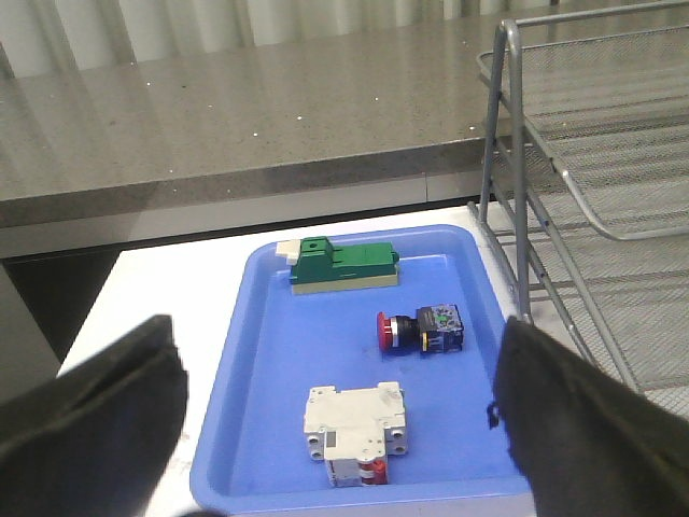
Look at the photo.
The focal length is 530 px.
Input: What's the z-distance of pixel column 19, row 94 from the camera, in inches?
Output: 43.4
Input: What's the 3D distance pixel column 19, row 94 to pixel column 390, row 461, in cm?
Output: 109.7
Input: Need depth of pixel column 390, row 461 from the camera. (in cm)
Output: 40.7
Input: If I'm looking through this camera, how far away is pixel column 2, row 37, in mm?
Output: 1166
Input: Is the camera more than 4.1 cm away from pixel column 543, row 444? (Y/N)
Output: Y
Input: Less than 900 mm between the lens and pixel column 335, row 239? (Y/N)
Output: Y
